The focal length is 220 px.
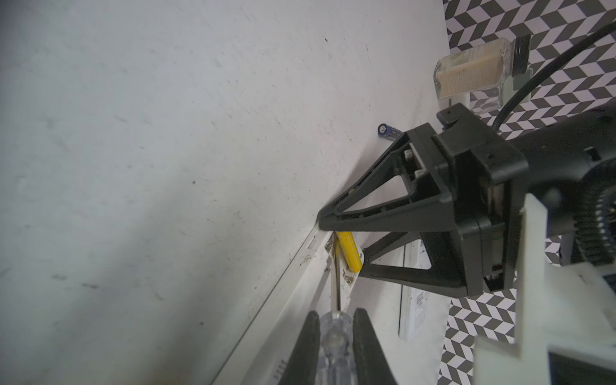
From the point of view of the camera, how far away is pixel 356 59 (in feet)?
0.60

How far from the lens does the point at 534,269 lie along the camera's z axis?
8.5cm

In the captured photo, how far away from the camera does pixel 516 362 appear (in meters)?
0.07

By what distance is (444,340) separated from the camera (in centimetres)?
49.2

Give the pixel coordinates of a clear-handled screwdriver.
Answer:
(334,344)

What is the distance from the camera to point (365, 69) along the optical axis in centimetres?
19.5

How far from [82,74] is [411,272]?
0.577 ft

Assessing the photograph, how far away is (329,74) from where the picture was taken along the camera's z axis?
154 millimetres

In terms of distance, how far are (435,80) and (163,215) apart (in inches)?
16.02

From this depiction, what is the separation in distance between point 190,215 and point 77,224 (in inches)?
1.18

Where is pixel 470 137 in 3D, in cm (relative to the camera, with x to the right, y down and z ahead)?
(7.1, -3.0, 10.7)

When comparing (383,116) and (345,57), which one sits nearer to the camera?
(345,57)

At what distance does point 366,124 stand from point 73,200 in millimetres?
187

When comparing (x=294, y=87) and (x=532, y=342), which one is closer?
(x=532, y=342)

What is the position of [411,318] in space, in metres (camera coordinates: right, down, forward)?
(0.105, 0.135, 0.268)

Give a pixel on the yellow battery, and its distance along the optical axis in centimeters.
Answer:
(350, 253), 14.0 centimeters

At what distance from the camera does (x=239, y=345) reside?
104 mm

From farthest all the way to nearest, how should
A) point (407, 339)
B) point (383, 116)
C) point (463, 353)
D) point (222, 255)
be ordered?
1. point (463, 353)
2. point (407, 339)
3. point (383, 116)
4. point (222, 255)

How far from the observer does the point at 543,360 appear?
2.83 inches
